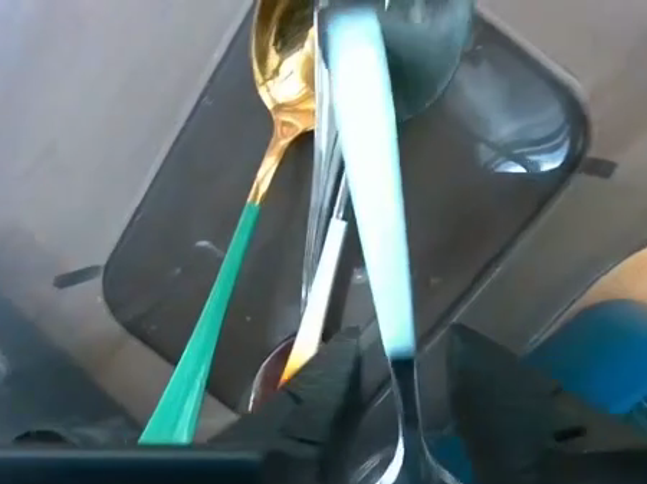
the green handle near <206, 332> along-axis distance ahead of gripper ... 3.4 cm
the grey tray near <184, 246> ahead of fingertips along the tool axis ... 8.1 cm
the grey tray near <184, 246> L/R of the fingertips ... Left
